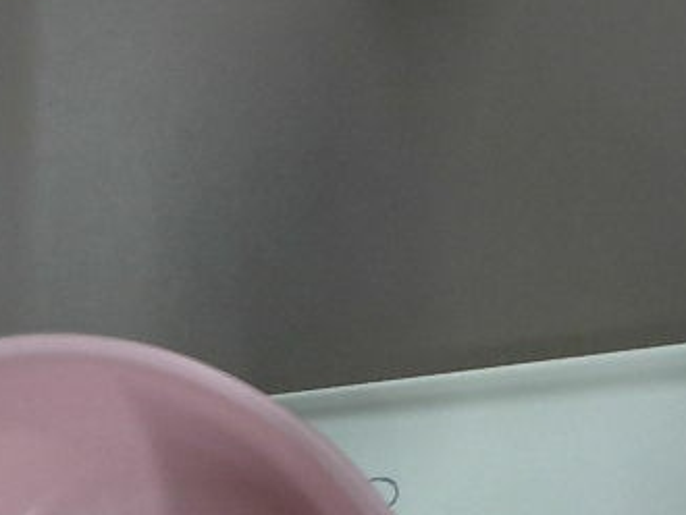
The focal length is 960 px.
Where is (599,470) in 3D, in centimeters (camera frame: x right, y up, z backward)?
(8.9, -7.4, -33.3)

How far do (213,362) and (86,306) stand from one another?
3.51 inches

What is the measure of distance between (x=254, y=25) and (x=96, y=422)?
0.31 m

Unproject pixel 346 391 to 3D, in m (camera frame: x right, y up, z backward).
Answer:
(0.001, -0.053, -0.385)

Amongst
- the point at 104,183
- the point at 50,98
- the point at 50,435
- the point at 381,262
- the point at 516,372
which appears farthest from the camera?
the point at 50,98

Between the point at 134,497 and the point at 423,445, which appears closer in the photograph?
the point at 134,497

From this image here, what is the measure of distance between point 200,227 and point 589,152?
0.623 feet

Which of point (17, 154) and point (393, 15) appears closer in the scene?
point (393, 15)

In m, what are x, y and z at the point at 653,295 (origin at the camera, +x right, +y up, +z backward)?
(0.110, -0.014, -0.335)

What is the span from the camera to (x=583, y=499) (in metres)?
0.34

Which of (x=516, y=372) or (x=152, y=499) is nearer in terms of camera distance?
(x=152, y=499)

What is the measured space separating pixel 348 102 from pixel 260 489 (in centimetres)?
25.8

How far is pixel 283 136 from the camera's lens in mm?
440

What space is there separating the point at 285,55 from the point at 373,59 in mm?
49

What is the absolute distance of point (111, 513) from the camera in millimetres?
199

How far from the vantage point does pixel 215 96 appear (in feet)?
1.53

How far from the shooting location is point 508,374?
0.35 m

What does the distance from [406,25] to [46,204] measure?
0.738 feet

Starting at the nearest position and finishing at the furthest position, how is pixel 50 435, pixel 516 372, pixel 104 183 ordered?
pixel 50 435
pixel 516 372
pixel 104 183

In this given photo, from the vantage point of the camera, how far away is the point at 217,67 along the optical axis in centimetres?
47.0

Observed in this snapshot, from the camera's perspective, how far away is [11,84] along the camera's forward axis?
554 mm

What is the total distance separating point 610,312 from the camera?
0.34 m

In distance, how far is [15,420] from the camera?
190mm
